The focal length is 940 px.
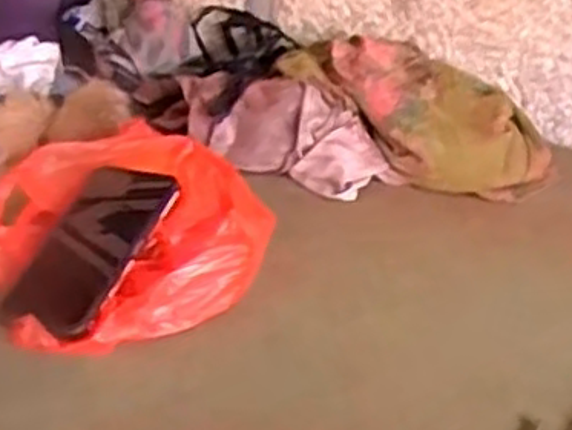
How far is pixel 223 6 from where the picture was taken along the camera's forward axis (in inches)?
41.94

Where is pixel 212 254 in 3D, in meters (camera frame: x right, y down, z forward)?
(-0.054, 0.029, 0.684)

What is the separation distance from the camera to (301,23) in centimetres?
104.8

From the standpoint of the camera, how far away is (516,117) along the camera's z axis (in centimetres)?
90.2

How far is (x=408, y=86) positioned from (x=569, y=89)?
190 mm

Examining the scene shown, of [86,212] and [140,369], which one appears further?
[86,212]

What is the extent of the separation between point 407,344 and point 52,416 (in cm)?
25.5

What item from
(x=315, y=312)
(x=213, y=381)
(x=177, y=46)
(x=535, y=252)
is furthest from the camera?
(x=177, y=46)

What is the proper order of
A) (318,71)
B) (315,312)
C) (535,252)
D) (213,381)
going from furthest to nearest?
(318,71) > (535,252) > (315,312) > (213,381)

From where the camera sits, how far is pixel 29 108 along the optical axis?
0.91m

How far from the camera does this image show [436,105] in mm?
880

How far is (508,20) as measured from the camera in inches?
38.14

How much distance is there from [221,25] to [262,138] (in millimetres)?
257

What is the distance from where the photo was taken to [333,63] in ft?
3.08

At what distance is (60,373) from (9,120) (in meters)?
0.33

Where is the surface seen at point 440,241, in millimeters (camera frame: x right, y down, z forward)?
(135, 23, 809)

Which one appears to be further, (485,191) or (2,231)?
(485,191)

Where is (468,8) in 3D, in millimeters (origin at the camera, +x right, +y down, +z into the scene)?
(192, -216, 977)

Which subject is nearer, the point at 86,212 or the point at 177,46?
the point at 86,212

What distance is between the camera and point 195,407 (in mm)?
628

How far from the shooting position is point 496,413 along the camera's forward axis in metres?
0.64

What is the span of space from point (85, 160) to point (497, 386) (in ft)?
1.26

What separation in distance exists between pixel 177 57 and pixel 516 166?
39.9 centimetres
